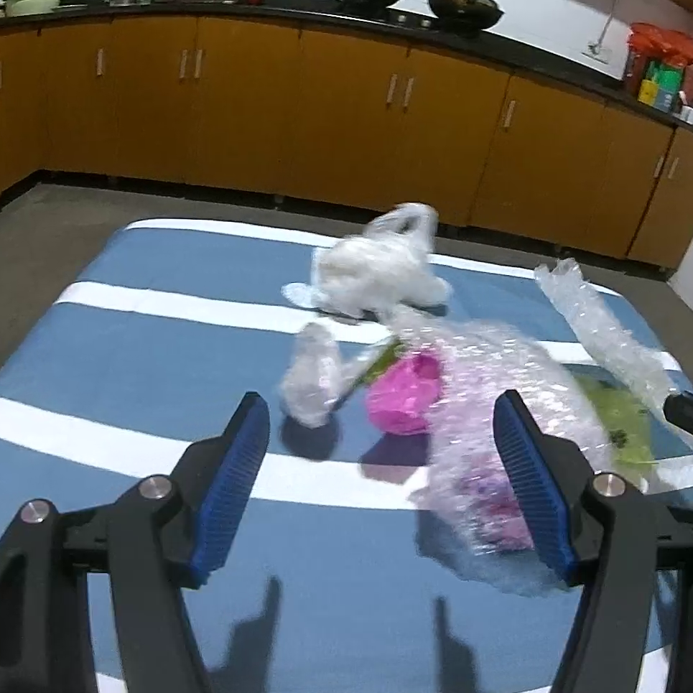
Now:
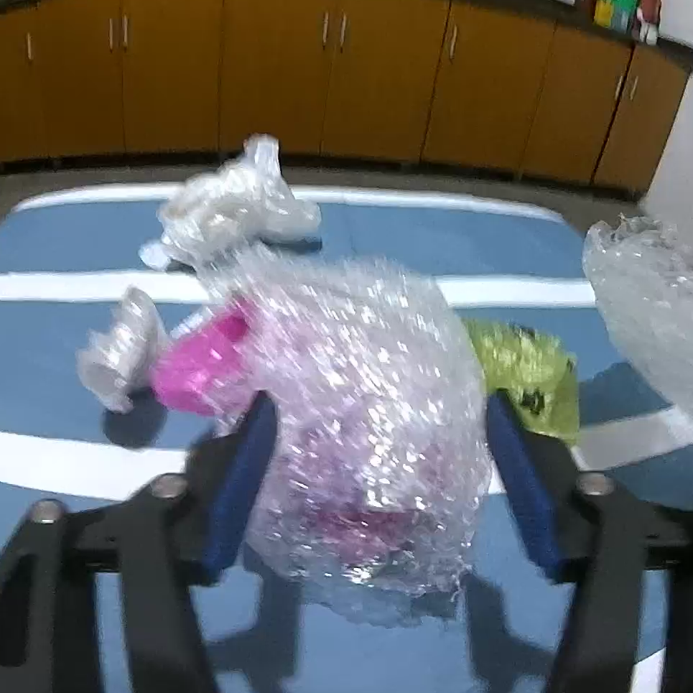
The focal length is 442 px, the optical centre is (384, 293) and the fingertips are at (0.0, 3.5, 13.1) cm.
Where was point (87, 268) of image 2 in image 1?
[226, 296]
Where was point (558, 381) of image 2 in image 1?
[636, 423]
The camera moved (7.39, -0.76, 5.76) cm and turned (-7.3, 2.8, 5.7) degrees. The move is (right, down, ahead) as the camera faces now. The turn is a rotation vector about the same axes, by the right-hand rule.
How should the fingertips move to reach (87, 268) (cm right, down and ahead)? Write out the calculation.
In image 1: (226, 296)
Lens distortion: too large to triangulate
Depth by eye ≈ 26.0 cm
Right of the camera ≈ -20.9 cm
Down from the camera ≈ -1.8 cm
Offset = (right, down, depth) - fingertips = (-20.9, -1.8, 26.0) - (0.0, 3.5, 13.1) = (-20.9, -5.3, 12.9) cm
Would the fingertips close on that exact spot? no
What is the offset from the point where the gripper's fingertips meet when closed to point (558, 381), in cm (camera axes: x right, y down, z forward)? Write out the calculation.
In image 1: (636, 423)
Lens distortion: too large to triangulate
Depth by eye ≈ 21.5 cm
Right of the camera ≈ 9.1 cm
Down from the camera ≈ 4.6 cm
Offset = (right, down, depth) - fingertips = (9.1, 4.6, 21.5) - (0.0, 3.5, 13.1) = (9.1, 1.1, 8.4) cm
Would the fingertips close on that exact spot? no
